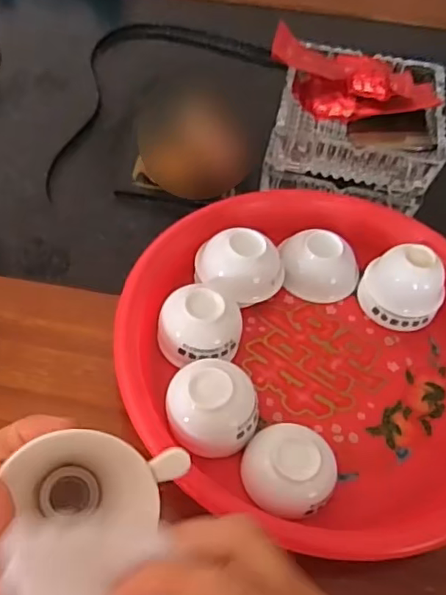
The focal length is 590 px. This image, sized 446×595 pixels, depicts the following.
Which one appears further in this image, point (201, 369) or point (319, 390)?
point (319, 390)

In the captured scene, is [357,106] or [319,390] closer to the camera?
[319,390]

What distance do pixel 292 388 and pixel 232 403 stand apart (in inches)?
2.45

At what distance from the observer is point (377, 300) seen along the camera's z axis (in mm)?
411

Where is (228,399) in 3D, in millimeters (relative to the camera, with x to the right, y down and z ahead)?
(3, 57, 326)

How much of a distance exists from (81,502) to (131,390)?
94 millimetres

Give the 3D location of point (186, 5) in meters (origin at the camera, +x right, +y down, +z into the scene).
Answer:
(-0.038, -0.295, 0.618)

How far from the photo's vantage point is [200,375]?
330 millimetres

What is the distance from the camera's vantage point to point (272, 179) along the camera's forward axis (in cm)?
46.5

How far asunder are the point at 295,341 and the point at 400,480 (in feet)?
0.35

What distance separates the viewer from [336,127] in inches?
18.29

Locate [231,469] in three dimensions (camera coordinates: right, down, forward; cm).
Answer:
(0.5, 10.1, 33.9)

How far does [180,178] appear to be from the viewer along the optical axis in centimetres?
46.5

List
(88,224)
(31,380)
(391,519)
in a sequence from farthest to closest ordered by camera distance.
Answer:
1. (88,224)
2. (31,380)
3. (391,519)

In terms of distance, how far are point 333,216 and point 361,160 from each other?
0.140ft

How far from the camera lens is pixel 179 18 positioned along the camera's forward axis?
0.61 m

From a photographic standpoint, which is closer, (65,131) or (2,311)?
(2,311)

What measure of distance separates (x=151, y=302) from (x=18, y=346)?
9.3cm

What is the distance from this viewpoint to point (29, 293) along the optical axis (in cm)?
40.2

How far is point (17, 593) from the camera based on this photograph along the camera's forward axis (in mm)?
180

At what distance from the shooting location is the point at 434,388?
38.9 centimetres

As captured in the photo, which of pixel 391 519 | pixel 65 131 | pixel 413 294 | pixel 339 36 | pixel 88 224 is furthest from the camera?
pixel 339 36

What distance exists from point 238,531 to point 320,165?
0.31m
